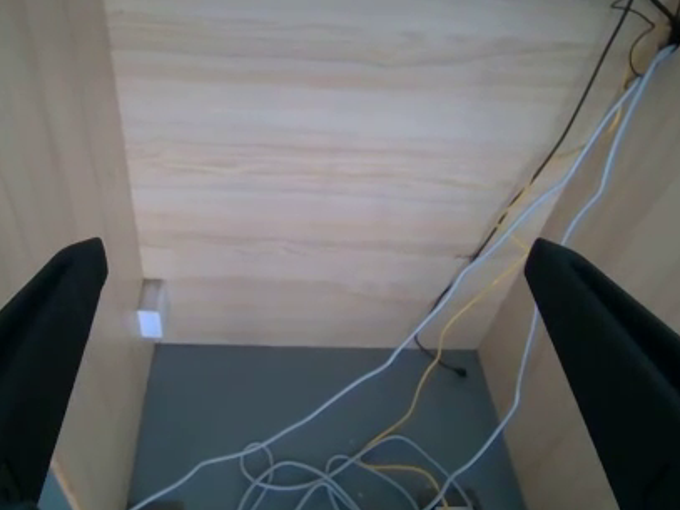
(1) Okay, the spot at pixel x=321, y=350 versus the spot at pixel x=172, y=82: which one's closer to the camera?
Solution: The spot at pixel x=172, y=82
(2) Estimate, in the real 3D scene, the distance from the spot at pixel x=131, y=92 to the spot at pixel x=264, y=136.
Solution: Roughly 20 centimetres
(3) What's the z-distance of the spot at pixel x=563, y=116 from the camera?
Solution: Roughly 88 centimetres
